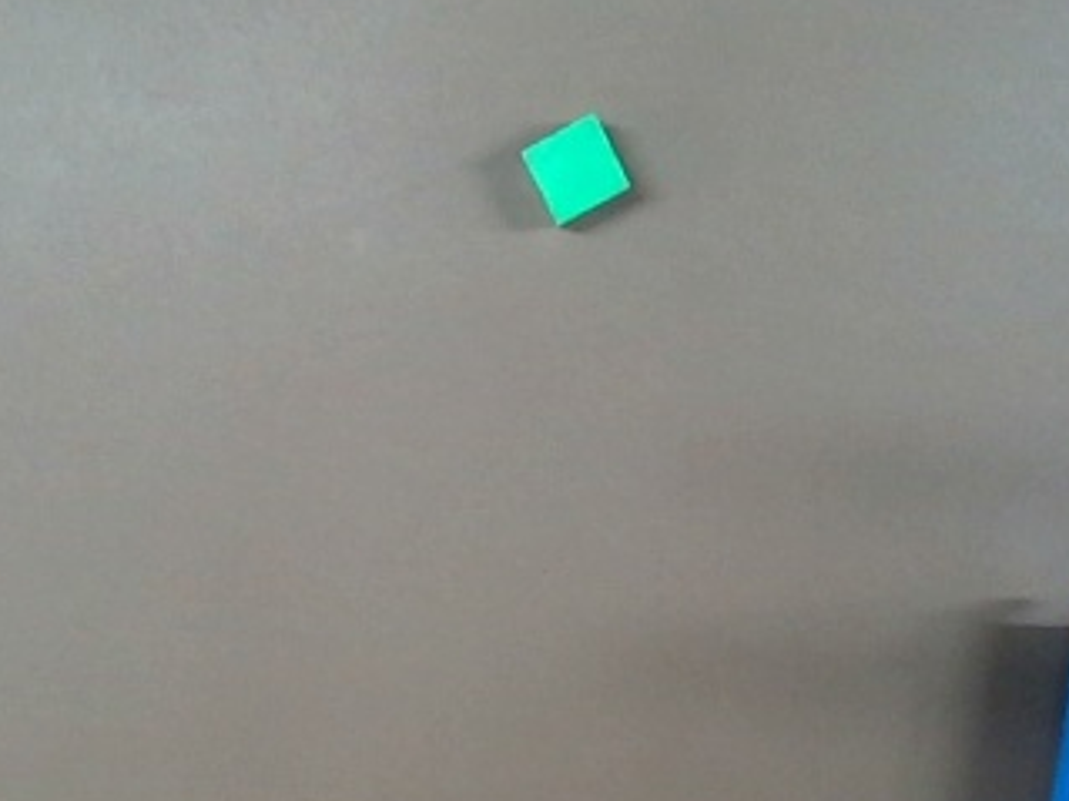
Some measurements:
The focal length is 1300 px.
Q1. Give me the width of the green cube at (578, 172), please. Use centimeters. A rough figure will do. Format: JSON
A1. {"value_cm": 4}

